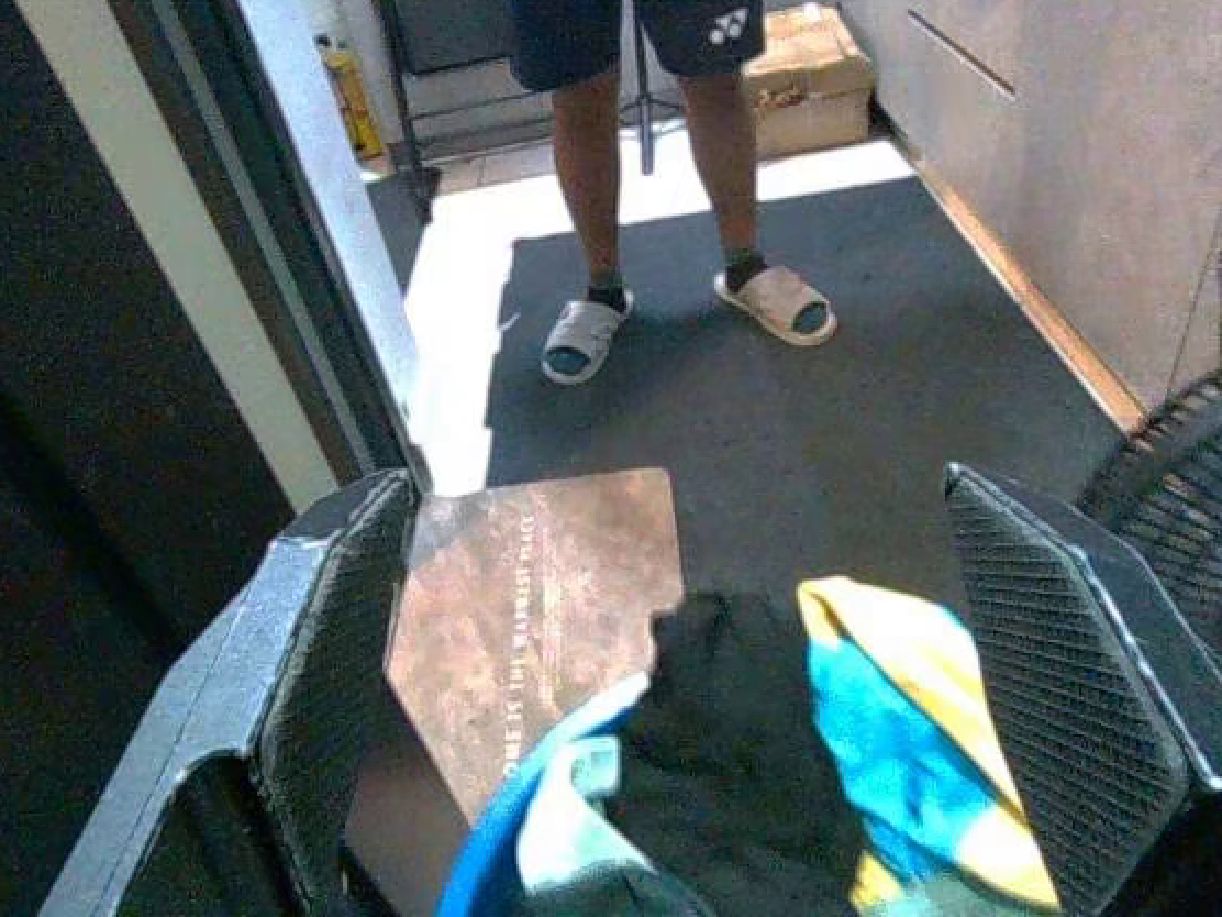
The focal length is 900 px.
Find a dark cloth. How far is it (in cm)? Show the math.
Location: (735, 805)
Opposite edges: (623, 755), (829, 755)
Apparent size = 829 - 623 = 206 px
Physical size ≈ 9.4 cm
Depth = focal length * physical size / apparent size = 900 * 9.4 / 206 = 41.1 cm
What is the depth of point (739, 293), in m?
1.520
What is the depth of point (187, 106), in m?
0.865
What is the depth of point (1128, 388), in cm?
116.6
